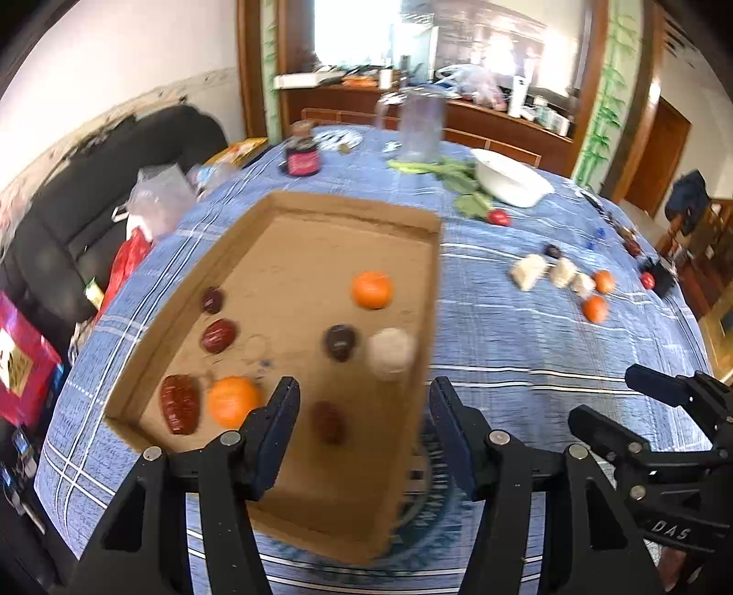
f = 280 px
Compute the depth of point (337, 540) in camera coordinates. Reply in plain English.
The depth is 4.8 inches.
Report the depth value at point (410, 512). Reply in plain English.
About 5.5 inches.
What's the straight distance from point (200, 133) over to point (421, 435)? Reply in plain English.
roughly 53.2 inches
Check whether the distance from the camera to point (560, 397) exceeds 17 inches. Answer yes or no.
No.
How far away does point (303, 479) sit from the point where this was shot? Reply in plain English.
It's about 5.9 inches away.
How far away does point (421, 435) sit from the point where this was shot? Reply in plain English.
Roughly 6.9 inches from the viewpoint.
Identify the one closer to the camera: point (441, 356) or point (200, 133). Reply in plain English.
Point (441, 356), I think.
